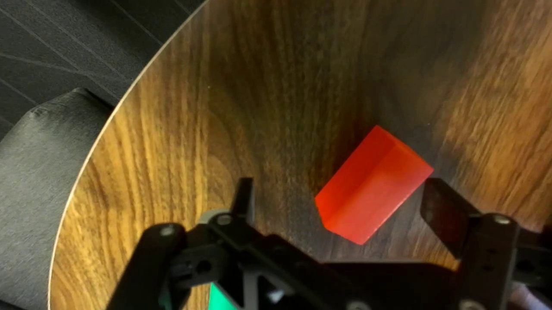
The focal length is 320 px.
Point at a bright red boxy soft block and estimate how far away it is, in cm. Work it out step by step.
Location: (384, 170)
Edges: (333, 232), (406, 145)
Size in pixels = sqrt((406 - 333)^2 + (232 - 145)^2) = 114 px
True size ≈ 6.0 cm
Depth = focal length * true size / size in pixels = 320 * 6.0 / 114 = 16.8 cm
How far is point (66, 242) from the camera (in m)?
0.19
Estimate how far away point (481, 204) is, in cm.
22.0
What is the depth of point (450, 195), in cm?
13.6
